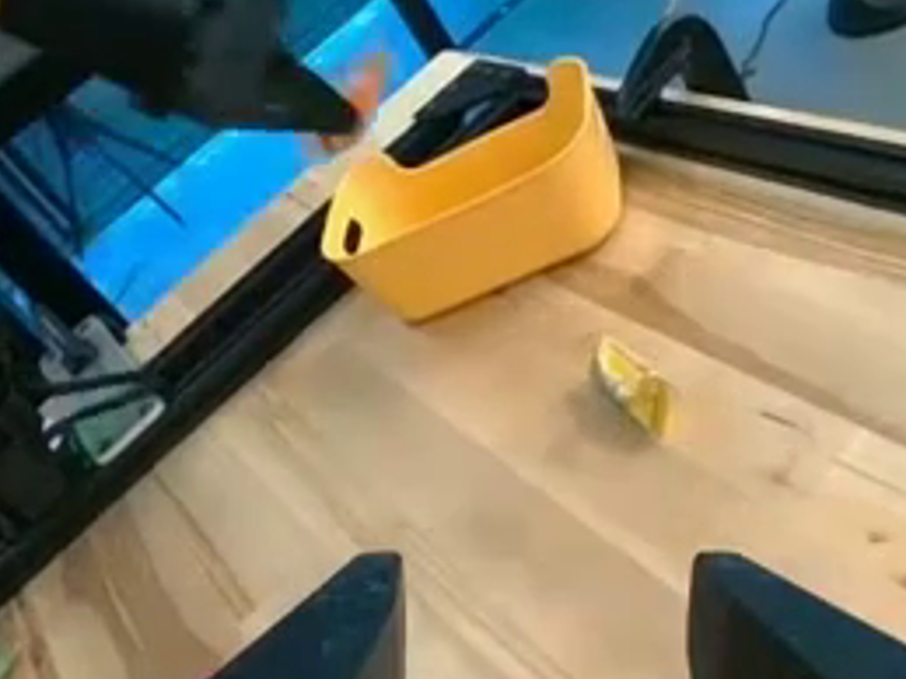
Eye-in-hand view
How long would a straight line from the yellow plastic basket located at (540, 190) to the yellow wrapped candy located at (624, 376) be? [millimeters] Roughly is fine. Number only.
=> 122
